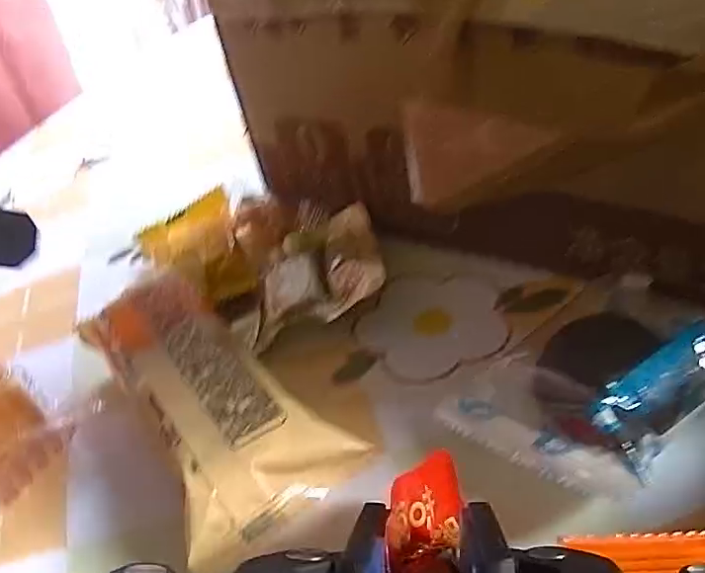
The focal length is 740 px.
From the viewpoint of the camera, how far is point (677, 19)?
0.170m

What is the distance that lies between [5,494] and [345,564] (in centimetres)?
19.0

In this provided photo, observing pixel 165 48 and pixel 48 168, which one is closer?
pixel 48 168

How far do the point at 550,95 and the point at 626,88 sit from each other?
0.079 feet

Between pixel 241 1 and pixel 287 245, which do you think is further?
pixel 287 245

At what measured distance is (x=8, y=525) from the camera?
22.8 cm

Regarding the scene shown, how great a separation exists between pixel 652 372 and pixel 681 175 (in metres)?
0.064

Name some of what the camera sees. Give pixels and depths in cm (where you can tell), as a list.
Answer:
- small red foil snack packet [426, 518]
- beige snack wrapper [227, 400]: 20.8 cm

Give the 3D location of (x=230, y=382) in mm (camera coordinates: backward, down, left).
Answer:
(-214, 28, 36)

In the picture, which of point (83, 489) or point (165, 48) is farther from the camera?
point (165, 48)

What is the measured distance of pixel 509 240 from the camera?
0.860 feet

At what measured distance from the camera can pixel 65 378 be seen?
0.281m

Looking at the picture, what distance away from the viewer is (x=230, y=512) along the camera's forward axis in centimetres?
18.4

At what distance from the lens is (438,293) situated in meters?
0.268

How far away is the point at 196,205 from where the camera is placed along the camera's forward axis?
12.52 inches

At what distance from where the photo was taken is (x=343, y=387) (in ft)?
0.796

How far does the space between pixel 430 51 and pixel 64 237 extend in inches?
9.12

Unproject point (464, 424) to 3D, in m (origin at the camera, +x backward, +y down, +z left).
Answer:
(-0.219, 0.042, -0.034)
